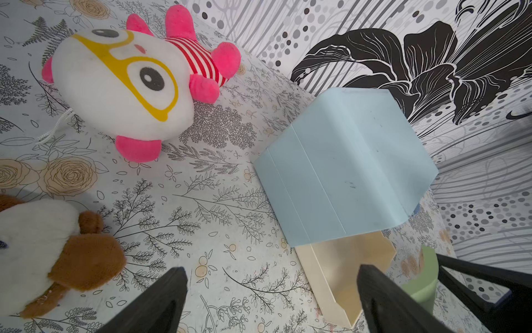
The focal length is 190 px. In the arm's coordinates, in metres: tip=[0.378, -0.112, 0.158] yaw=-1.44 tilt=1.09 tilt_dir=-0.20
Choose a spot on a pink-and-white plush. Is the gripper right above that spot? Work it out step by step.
Pink-and-white plush: at (130, 79)
Going straight down, the gripper lands at: (198, 279)
Offset right in the image ~ -0.107 m
Offset up in the image ~ 0.148 m
Image right, in the arm's axes = (cos(yaw), sin(yaw)) = (cos(-1.44), sin(-1.44)) = (0.130, -0.991)
Image up, in the arm's axes = (-sin(yaw), cos(yaw)) = (0.991, 0.130)
Move = offset right * image right + offset up * image up = -0.107 * (0.130, -0.991) + 0.148 * (0.991, 0.130) = (0.133, 0.125) m
New position = tip + move = (0.378, -0.112) + (0.133, 0.125) = (0.511, 0.013) m
Length of the move = sqrt(0.133**2 + 0.125**2) = 0.183 m
Lined up (within 0.02 m)? 0.183 >= 0.02, so no
